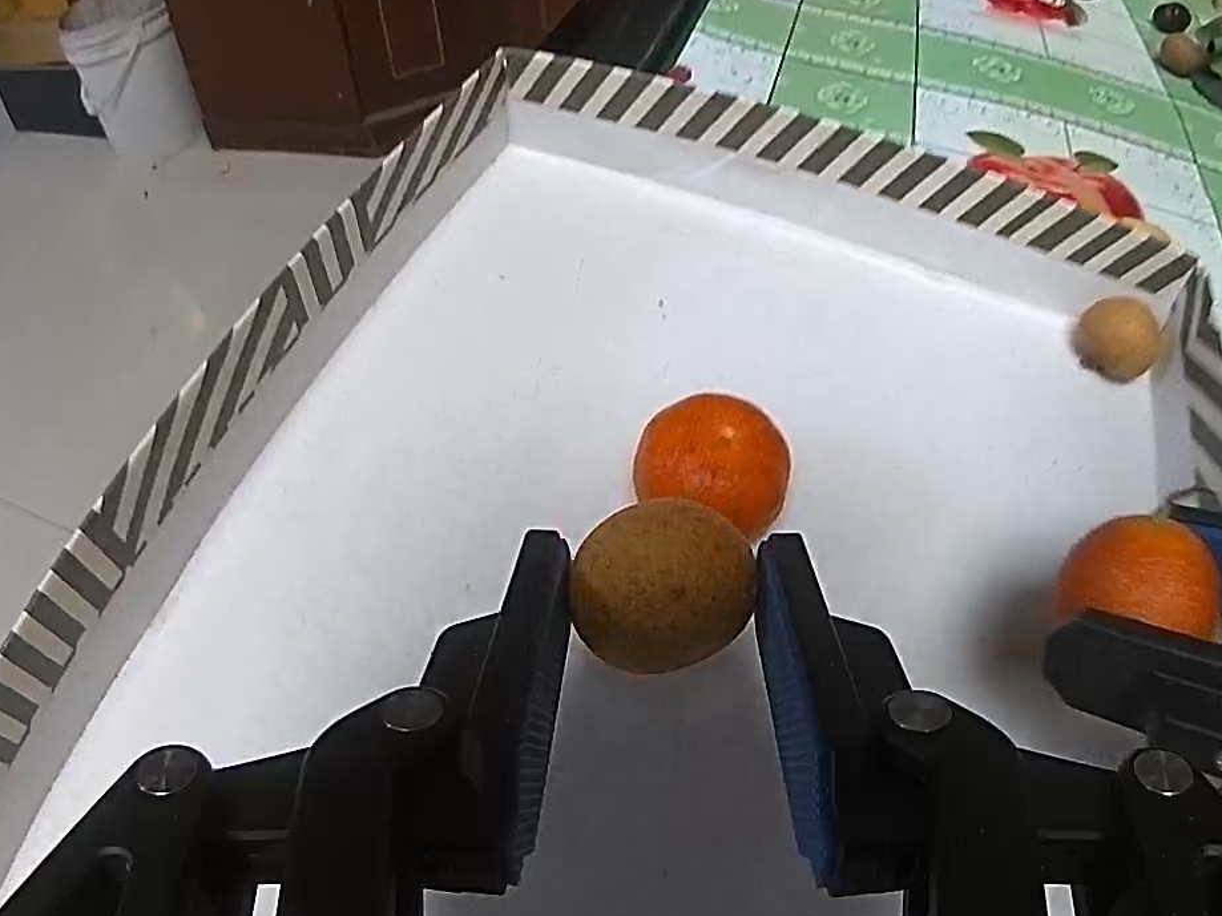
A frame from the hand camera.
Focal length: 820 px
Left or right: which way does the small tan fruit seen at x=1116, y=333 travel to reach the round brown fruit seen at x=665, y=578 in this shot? left
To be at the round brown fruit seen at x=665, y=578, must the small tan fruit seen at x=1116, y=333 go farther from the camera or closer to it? closer
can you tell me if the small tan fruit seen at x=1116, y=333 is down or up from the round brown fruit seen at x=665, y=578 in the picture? up
